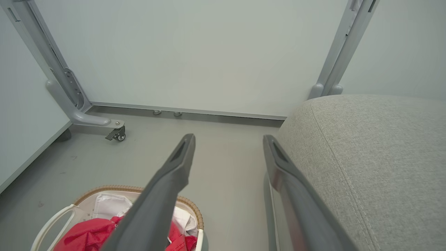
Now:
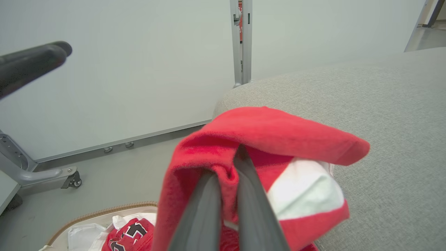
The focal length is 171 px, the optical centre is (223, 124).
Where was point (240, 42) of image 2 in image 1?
[347, 33]
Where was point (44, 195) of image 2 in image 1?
[90, 137]
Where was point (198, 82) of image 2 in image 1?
[273, 71]
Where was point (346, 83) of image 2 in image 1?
out of view
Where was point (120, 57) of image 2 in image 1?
[196, 18]
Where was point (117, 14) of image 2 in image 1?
out of view
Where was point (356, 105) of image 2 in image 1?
out of view
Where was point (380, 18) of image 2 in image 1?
out of view
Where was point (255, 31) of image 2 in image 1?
[375, 24]
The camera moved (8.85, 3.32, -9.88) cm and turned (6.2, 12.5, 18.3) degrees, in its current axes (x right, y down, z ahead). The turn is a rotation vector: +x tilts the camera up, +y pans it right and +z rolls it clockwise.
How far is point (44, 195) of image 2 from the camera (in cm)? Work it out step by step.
Same point in image 1: (90, 137)
Lens distortion: too large to triangulate
Depth by eye ~ 64.7 cm
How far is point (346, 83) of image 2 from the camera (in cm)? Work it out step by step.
Same point in image 1: out of view, so can't triangulate
Depth by eye ~ 38.2 cm
